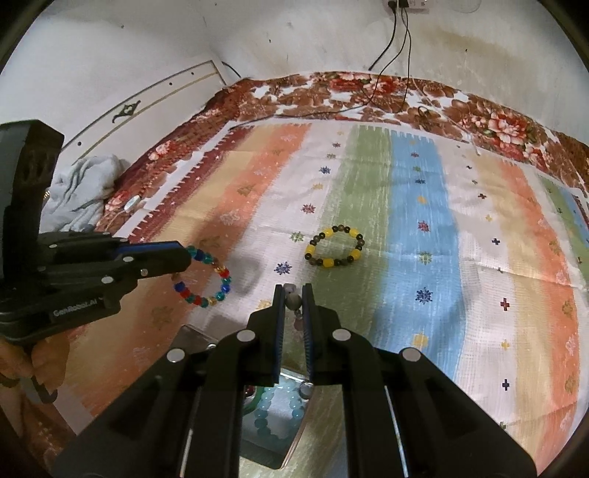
The 3D distance between point (x=436, y=91) and point (x=284, y=70) comes to 71.1 cm.
When point (x=343, y=142) and point (x=208, y=124) are compared by distance to the camera, the closer is point (x=343, y=142).
Point (x=263, y=150) lies at roughly 52.7 cm from the camera.
Point (x=314, y=321) lies at roughly 8.9 cm from the camera.
Depth-wise, point (x=436, y=91) exceeds point (x=147, y=340) by 36.3 cm.
Point (x=147, y=340) and point (x=343, y=142) sit about 55.6 cm from each other.
Point (x=284, y=70) appears at a camera distance of 89.0 cm.
The Euclidean distance from point (x=314, y=321) to point (x=263, y=150) measures 51.2 cm.
